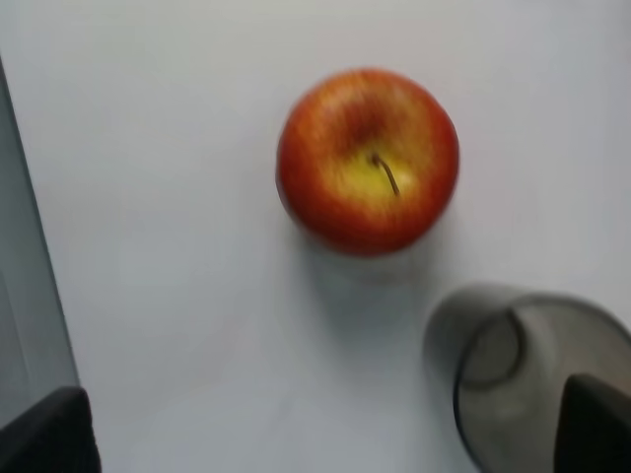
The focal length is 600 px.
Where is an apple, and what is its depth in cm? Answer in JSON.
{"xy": [367, 158], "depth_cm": 23.7}
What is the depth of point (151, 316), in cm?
31.3
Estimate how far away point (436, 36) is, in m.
0.292
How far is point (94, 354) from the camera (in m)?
0.316
